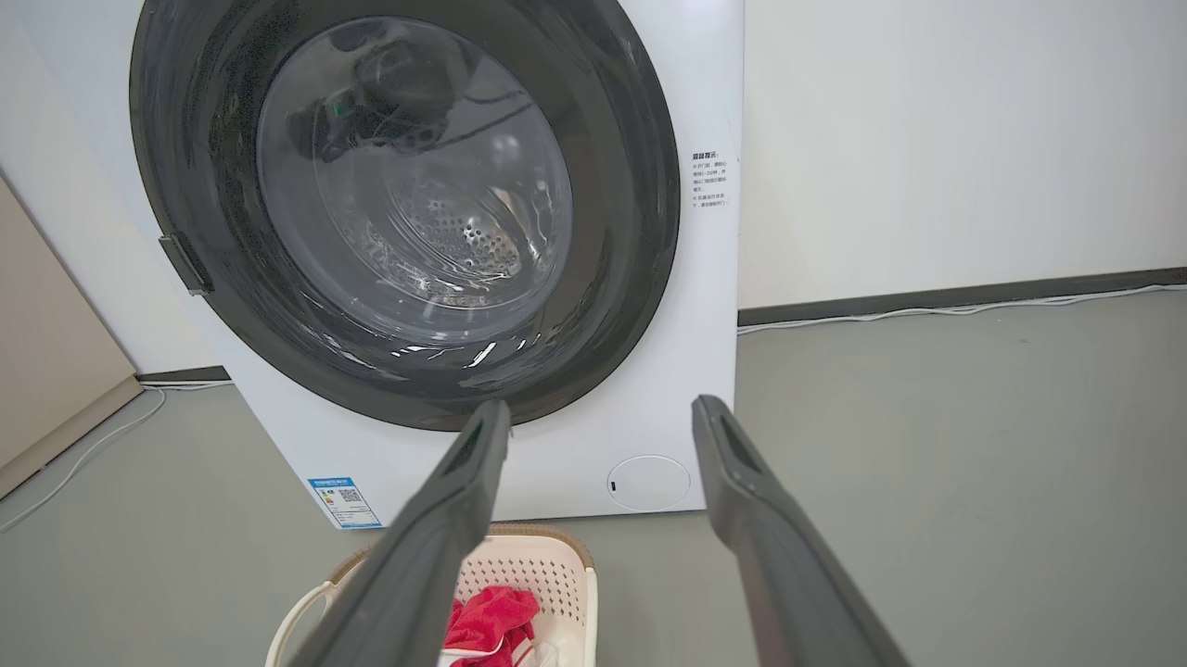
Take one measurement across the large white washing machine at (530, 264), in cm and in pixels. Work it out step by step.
Real size ≈ 58.5 cm
Endpoints: (170, 264), (735, 264)
Size in pixels = 735 - 170 = 565 px
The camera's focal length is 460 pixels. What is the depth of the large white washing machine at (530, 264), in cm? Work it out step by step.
Depth = focal length * real size / size in pixels = 460 * 58.5 / 565 = 47.6 cm
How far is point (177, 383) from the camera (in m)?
1.372
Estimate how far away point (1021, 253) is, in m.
1.033
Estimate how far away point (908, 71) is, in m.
0.846
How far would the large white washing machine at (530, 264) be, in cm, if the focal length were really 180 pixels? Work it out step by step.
Depth = focal length * real size / size in pixels = 180 * 58.5 / 565 = 18.6 cm
